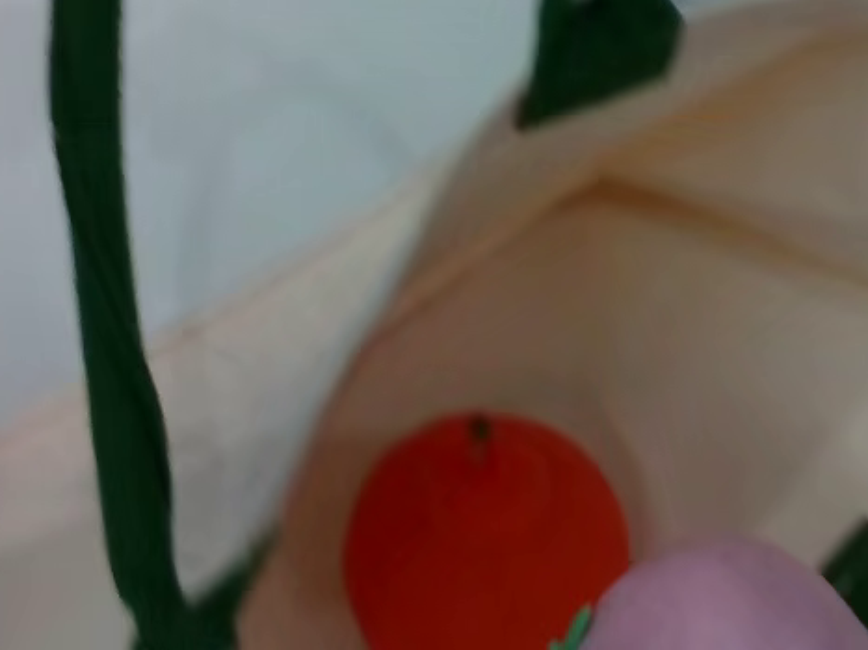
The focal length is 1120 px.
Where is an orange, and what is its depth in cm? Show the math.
Position in the image: (486, 530)
Edge pixels: (346, 532), (627, 532)
Span in the image = 627 - 346 = 281 px
Real span ≈ 9.2 cm
Distance from the camera = focal length × real span / span in the image = 1120 × 9.2 / 281 = 36.7 cm
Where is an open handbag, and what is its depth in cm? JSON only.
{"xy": [759, 316], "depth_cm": 41.1}
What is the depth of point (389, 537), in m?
0.367
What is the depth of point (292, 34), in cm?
57.2
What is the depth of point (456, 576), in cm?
35.3
